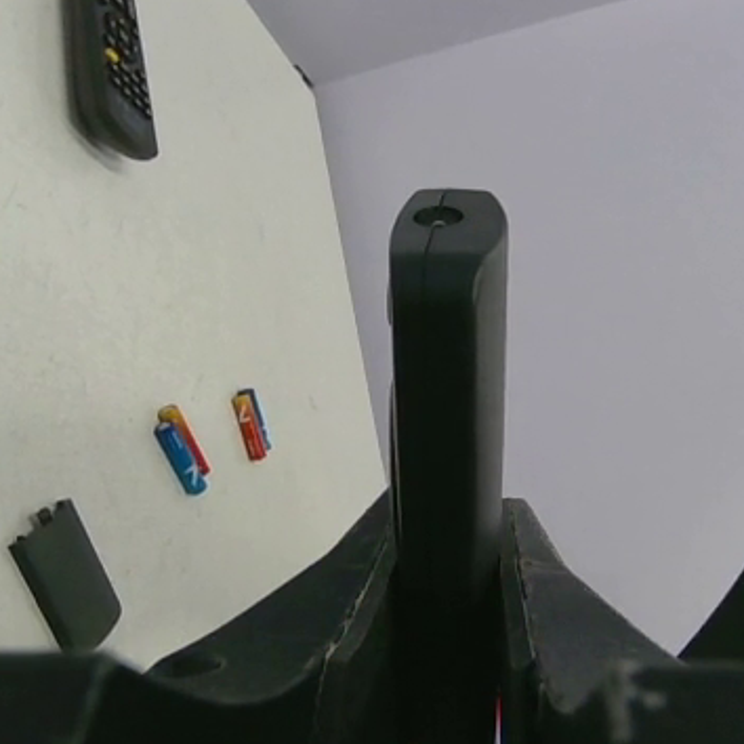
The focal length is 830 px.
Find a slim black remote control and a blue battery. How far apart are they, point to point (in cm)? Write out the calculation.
Slim black remote control: pixel (108, 80), depth ≈ 41.1 cm
Blue battery: pixel (192, 480), depth ≈ 44.0 cm
Gap across the image ≈ 20.5 cm
Depth gap = 44.0 - 41.1 = 2.9 cm
Distance = √(gap across the image² + depth gap²) = √(20.5² + 2.9²) = 20.7 cm
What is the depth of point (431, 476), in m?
0.092
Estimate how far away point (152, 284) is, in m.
0.461
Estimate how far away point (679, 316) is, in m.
0.857
